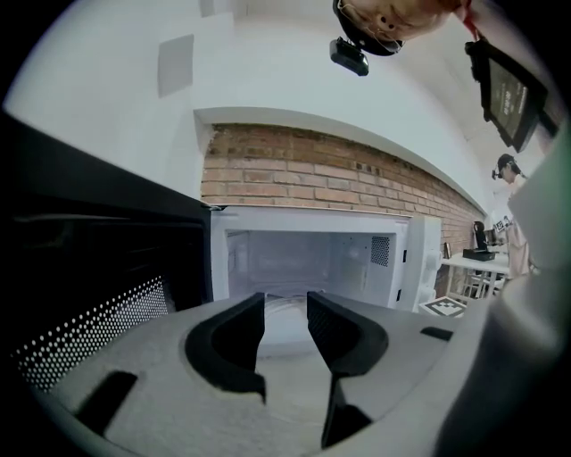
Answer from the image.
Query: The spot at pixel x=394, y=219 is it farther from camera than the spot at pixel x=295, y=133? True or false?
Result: False.
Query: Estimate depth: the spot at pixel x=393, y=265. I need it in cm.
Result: Approximately 20cm.
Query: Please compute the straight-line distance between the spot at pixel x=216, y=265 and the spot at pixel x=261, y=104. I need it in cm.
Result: Approximately 54cm.
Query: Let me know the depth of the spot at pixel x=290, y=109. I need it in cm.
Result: Approximately 40cm.
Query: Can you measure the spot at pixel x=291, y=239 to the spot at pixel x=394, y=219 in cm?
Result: Approximately 31cm.
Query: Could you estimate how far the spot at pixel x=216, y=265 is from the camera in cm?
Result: Approximately 16cm.
